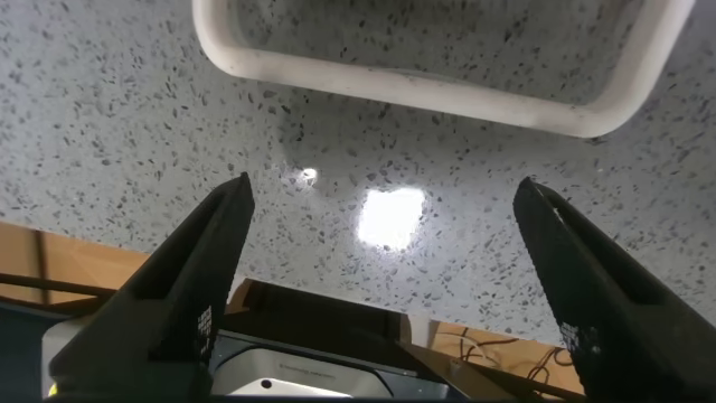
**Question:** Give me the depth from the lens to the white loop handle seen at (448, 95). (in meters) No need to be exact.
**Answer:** approx. 0.12 m

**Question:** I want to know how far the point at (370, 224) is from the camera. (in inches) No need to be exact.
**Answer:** approx. 7 in

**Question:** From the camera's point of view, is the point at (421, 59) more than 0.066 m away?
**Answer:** yes

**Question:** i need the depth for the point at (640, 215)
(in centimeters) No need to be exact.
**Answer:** approx. 17 cm

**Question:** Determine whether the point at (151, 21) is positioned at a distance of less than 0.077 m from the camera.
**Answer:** no

